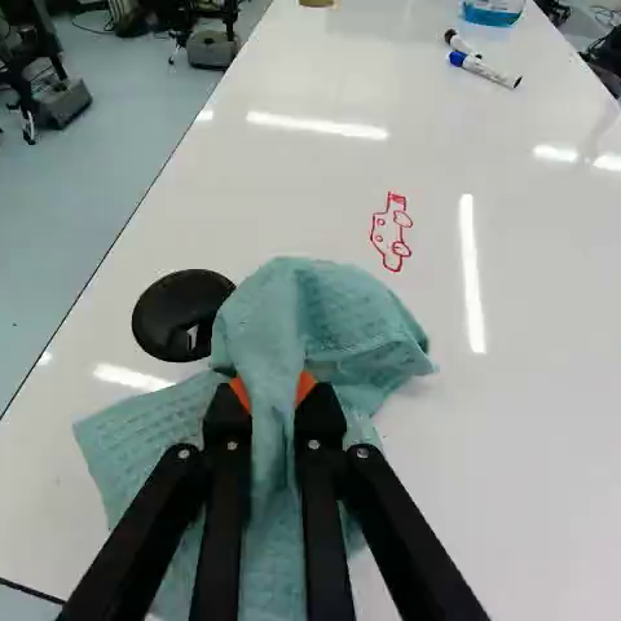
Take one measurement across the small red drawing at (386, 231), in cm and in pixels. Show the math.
Actual size ≈ 3.5 cm
Edges: (369, 231), (405, 232)
Size in the image = √((405 − 369)² + (232 − 231)²) = 36 px
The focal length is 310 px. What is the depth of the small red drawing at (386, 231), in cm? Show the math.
Distance from the camera = focal length × actual size / size in the image = 310 × 3.5 / 36 = 30.1 cm
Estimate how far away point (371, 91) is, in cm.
44.3
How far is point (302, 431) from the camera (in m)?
0.132
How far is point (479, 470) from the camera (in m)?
0.186
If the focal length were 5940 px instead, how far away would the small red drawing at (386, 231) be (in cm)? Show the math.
Distance from the camera = focal length × actual size / size in the image = 5940 × 3.5 / 36 = 577.5 cm
